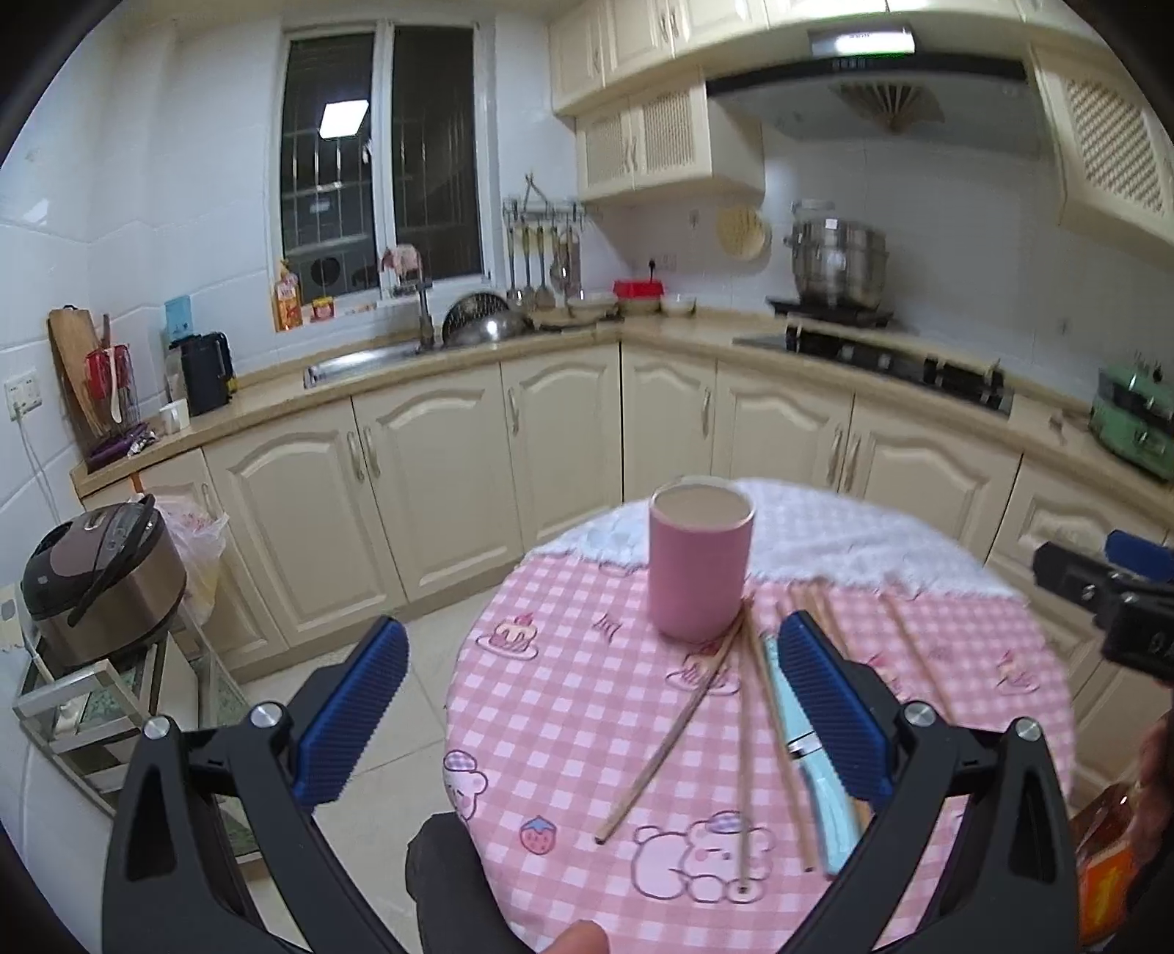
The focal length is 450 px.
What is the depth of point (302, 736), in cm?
6.4
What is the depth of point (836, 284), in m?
0.966
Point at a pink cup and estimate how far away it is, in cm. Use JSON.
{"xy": [679, 594], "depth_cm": 33.1}
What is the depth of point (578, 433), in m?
1.468
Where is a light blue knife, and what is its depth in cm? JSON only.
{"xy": [837, 823], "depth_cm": 18.1}
